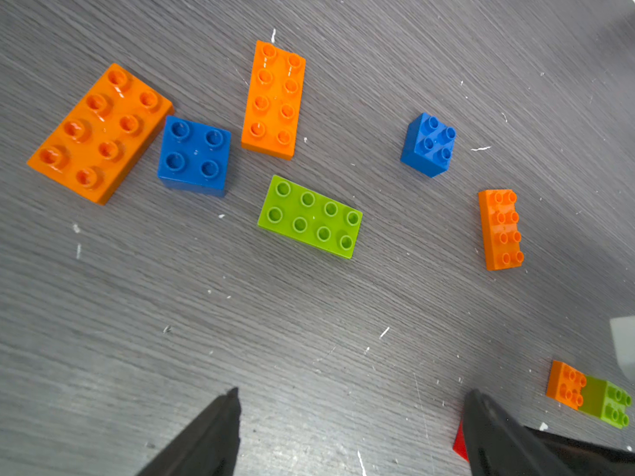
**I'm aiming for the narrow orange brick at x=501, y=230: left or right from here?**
Right

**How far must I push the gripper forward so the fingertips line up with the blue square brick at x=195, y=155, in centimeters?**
~9.4 cm

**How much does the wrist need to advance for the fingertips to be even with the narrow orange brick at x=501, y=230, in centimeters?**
~16.4 cm

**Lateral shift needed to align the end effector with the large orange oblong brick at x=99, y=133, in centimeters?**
12.4 cm left

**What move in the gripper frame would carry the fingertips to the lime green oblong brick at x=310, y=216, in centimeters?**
2.3 cm left, 2.2 cm up, 11.1 cm forward

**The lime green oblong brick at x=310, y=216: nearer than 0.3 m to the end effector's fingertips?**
Yes

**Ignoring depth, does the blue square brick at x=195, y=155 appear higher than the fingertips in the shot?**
Yes

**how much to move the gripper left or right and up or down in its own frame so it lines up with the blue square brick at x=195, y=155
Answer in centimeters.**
7.9 cm left, 6.0 cm up

